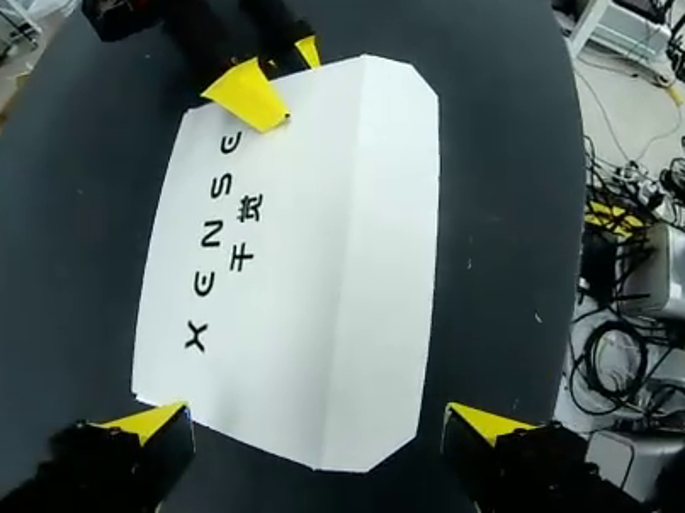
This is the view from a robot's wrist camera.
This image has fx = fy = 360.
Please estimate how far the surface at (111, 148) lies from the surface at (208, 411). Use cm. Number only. 25.7
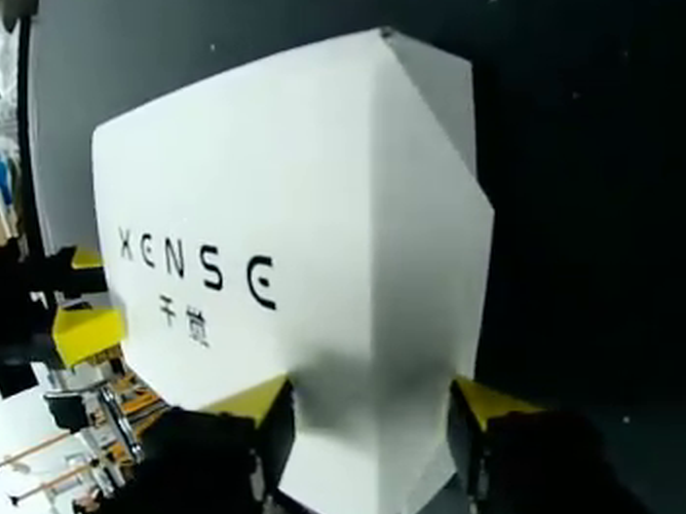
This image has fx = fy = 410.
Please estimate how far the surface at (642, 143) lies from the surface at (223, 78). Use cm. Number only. 11.2
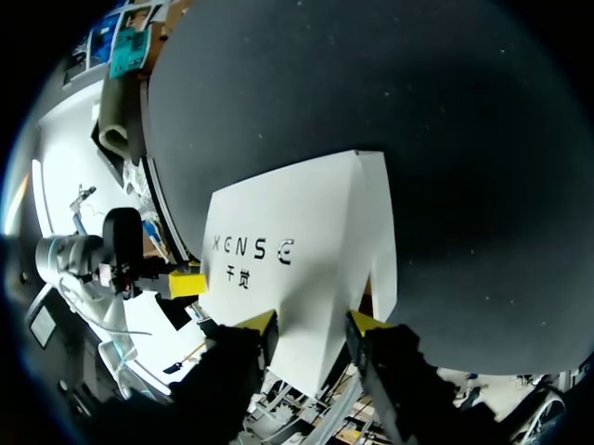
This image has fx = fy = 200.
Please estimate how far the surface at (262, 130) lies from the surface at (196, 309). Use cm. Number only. 309.8
